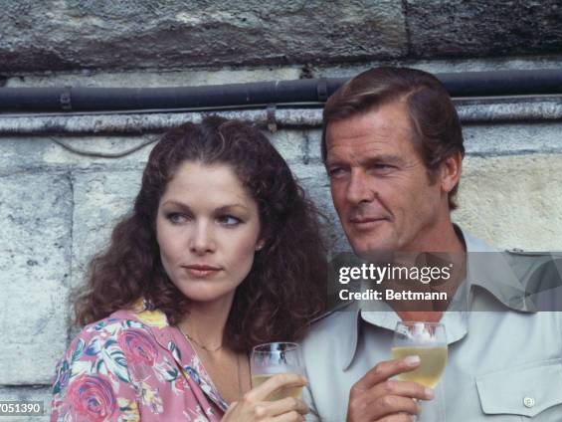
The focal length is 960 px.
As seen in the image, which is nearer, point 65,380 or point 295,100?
point 65,380

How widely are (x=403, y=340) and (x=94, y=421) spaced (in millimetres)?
697

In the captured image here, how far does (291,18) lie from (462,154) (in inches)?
26.1

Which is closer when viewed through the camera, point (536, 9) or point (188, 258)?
point (188, 258)

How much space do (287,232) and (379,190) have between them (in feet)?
1.11

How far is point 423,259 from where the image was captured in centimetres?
267

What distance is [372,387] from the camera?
6.85 feet

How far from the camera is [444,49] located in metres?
2.96

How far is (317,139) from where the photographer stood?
2.93 m

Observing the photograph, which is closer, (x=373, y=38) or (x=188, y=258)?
(x=188, y=258)

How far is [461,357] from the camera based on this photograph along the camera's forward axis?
251cm

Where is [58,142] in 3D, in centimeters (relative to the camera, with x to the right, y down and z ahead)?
(-68, -21, 292)

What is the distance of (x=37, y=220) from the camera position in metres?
2.87

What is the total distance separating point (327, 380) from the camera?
260cm

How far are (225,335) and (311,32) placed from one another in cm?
97

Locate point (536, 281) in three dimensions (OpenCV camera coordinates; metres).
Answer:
(0.68, 0.19, 2.58)

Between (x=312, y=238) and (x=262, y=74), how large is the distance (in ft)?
1.81

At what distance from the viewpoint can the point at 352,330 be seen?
105 inches

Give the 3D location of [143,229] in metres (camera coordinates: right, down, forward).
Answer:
(-0.38, 0.05, 2.66)

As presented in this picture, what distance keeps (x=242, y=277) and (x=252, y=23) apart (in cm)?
84

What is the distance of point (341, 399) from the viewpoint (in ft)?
8.41
